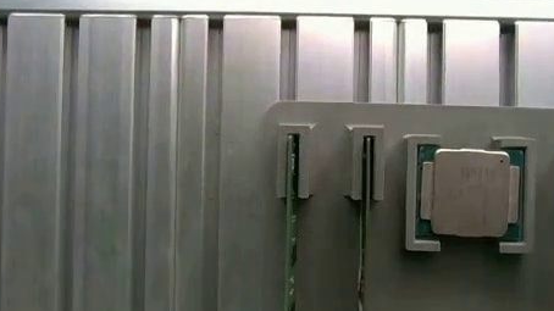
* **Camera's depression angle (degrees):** 85 deg
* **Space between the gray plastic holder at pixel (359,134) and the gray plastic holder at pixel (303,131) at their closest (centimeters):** 1.8 centimetres
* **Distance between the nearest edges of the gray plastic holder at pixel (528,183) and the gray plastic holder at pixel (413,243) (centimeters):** 3.0 centimetres
